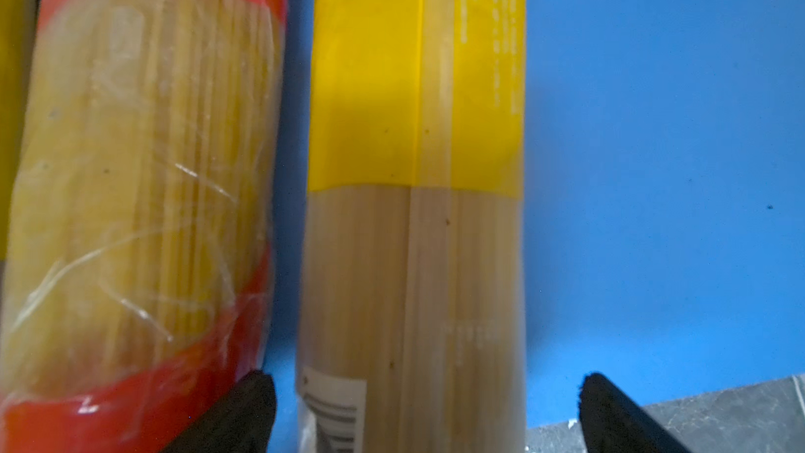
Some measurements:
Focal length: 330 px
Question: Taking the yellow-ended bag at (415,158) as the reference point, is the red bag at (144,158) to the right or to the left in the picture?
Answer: Left.

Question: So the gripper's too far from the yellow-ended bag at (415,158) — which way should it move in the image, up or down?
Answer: Up.

